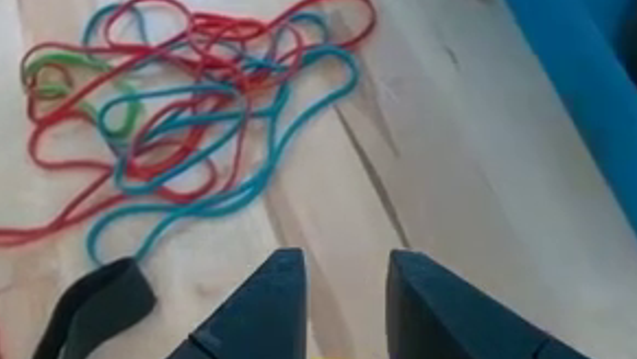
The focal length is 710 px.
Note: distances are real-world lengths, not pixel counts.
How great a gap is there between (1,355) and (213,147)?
0.119 metres

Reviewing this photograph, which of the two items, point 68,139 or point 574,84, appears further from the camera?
point 68,139

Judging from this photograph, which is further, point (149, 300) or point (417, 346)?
point (149, 300)

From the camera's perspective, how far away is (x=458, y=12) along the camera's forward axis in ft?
1.073

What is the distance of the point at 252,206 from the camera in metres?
0.291

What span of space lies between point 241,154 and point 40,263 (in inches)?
3.76

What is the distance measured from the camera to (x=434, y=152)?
0.953 ft

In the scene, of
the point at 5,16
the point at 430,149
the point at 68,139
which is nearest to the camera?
the point at 430,149

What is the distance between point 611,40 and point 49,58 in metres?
0.265

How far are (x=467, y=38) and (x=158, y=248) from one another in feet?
0.531

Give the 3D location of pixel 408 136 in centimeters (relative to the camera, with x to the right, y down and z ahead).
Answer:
(3.7, -1.8, 29.6)

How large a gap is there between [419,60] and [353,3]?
4.8 centimetres

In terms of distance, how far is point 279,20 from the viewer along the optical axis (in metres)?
0.340

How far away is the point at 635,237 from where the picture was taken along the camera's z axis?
258 mm

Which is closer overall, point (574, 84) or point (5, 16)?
point (574, 84)

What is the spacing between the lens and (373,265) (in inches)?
10.60

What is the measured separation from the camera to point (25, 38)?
36.7 centimetres

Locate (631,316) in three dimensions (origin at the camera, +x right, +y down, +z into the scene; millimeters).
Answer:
(105, 46, 244)

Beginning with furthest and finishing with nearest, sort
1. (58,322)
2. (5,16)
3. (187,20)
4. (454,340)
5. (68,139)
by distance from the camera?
(5,16)
(187,20)
(68,139)
(58,322)
(454,340)

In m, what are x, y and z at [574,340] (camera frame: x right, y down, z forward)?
(0.085, 0.054, 0.243)

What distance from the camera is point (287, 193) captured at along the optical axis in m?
0.291

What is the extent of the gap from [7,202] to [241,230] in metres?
0.112

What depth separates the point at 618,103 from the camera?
234 millimetres
